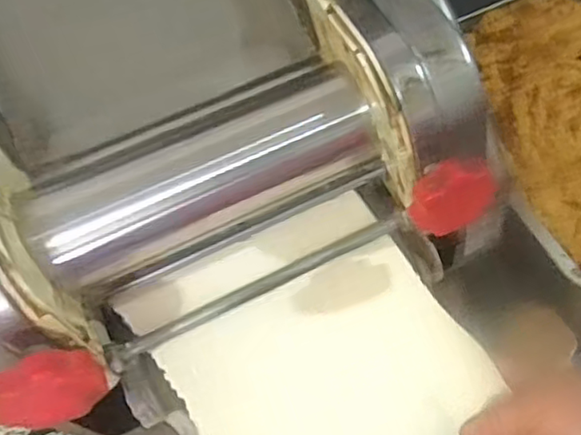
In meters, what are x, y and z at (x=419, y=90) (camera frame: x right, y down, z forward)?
(0.064, -0.062, 0.309)

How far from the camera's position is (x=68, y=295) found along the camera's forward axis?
35.5cm

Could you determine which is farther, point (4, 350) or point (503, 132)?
point (503, 132)

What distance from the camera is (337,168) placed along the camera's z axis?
15.32 inches

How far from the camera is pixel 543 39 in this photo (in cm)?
56.8

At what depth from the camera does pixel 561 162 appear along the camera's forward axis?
49.6cm

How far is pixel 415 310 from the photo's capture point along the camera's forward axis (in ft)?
1.232

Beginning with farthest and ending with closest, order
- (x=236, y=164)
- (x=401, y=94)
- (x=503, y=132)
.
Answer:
(x=503, y=132), (x=236, y=164), (x=401, y=94)

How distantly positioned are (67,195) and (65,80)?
3.20 inches

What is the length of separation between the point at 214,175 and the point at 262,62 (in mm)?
81

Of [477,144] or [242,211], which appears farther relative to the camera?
[242,211]

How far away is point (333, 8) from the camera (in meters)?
0.339

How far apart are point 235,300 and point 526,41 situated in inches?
14.80

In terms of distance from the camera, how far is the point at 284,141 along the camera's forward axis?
1.224 feet

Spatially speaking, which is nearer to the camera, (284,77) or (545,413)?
(545,413)

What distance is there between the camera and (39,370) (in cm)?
30.4

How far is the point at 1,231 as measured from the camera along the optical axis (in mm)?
312

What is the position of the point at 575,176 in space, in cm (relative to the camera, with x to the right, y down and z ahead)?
(24.9, -3.7, 52.3)

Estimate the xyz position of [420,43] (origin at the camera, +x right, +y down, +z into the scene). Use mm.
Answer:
(66, -86, 316)

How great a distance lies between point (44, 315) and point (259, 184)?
13.3cm

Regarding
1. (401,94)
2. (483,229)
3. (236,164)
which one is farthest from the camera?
(483,229)

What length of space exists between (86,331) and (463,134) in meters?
0.218

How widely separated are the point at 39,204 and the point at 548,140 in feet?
1.225
